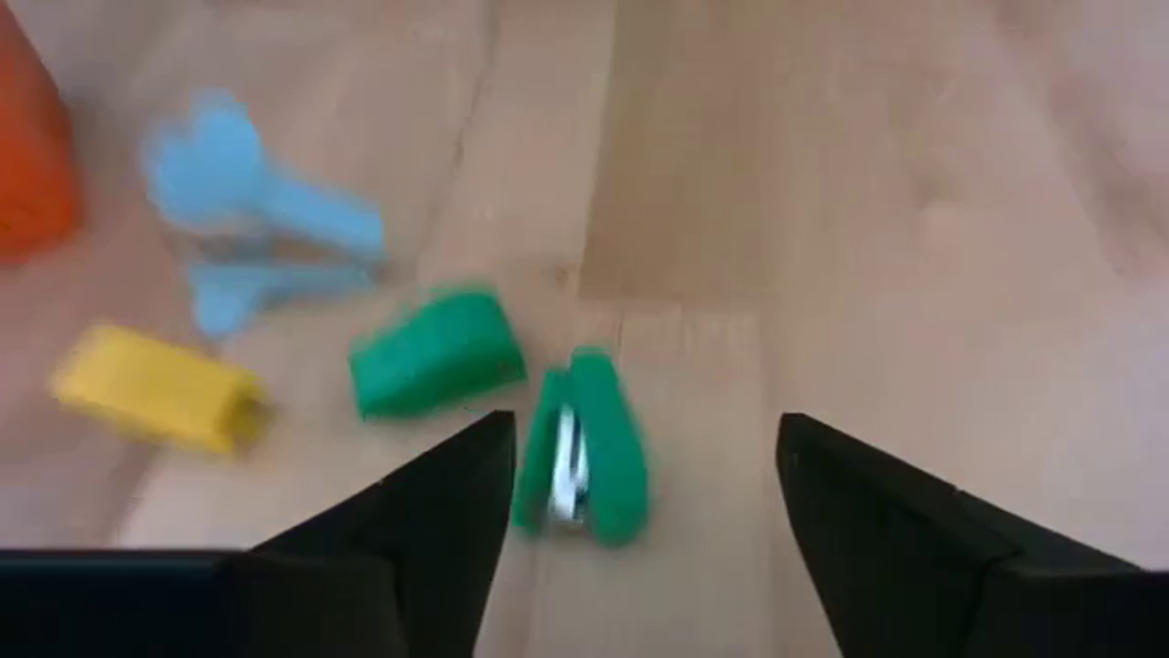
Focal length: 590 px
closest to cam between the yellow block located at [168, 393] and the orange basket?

The yellow block.

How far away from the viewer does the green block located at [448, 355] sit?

Approx. 125 mm.

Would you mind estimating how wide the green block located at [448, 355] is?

Approx. 23 mm.

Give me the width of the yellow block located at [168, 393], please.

Approx. 20 mm.

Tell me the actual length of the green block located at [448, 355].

Approx. 37 mm.

